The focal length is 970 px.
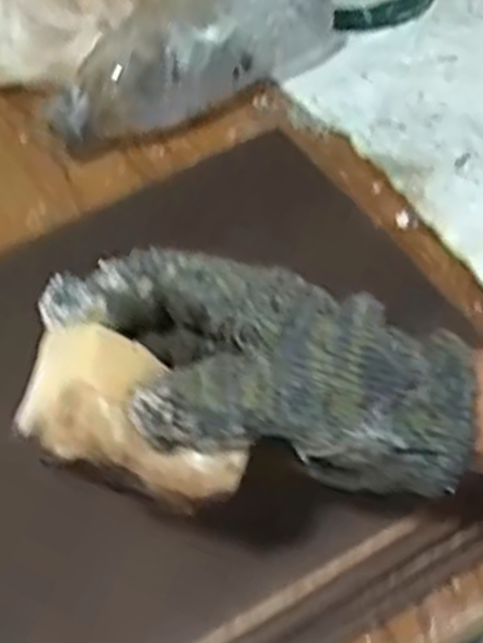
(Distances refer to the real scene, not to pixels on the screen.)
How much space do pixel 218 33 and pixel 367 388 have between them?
13.61 inches

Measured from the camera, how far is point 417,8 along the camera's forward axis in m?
0.70

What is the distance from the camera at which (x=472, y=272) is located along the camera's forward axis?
1.793 feet

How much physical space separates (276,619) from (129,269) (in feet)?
0.54

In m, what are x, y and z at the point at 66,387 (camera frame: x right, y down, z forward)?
(-0.054, 0.021, 0.312)

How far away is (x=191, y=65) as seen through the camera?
61.3cm

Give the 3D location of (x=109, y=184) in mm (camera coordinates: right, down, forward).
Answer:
(-80, -82, 632)

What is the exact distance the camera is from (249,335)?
33.5 cm

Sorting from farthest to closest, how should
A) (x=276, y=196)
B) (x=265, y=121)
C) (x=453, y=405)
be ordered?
(x=265, y=121)
(x=276, y=196)
(x=453, y=405)

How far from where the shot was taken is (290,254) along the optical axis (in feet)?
1.79

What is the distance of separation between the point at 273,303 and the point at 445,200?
27.8 centimetres

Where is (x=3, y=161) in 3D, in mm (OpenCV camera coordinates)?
(-149, -99, 663)

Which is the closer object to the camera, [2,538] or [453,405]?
[453,405]

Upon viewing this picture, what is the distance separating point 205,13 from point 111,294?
0.32 meters

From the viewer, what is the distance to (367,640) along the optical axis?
1.346 ft

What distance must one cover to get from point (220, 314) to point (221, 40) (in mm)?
313

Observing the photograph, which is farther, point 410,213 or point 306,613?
point 410,213

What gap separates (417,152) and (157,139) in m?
0.17

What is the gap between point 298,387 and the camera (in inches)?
12.38

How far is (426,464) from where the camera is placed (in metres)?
0.33

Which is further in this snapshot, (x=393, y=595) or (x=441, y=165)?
(x=441, y=165)

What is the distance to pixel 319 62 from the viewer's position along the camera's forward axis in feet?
2.25

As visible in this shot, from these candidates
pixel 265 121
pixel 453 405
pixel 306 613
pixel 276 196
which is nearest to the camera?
pixel 453 405
